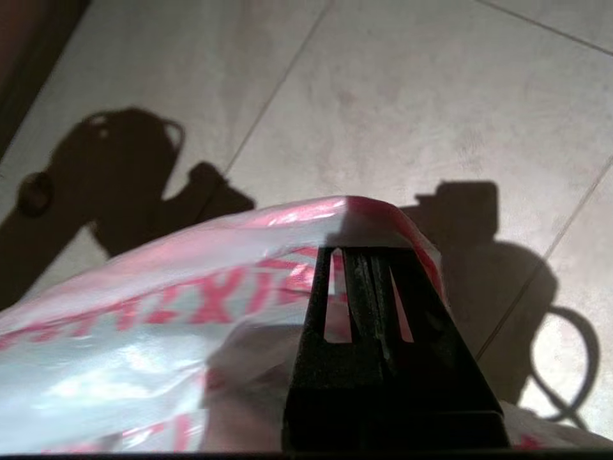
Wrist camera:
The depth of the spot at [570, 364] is 32 cm.
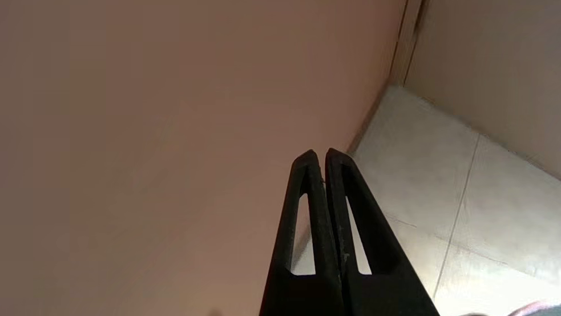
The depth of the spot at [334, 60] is 61 cm.
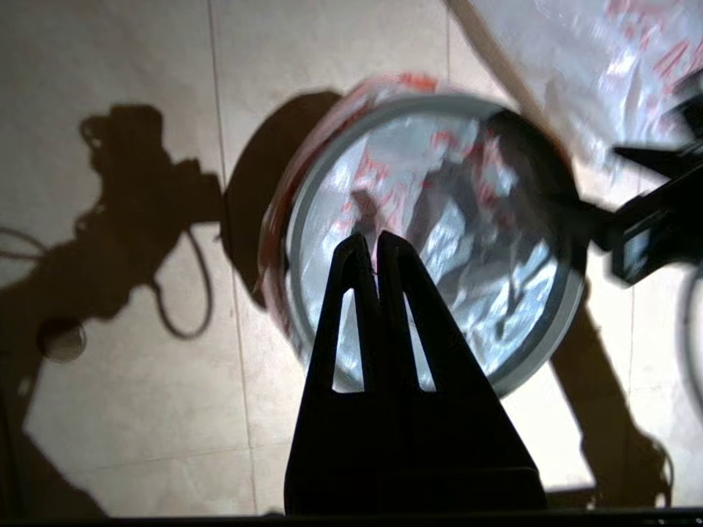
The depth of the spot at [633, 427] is 79 cm.
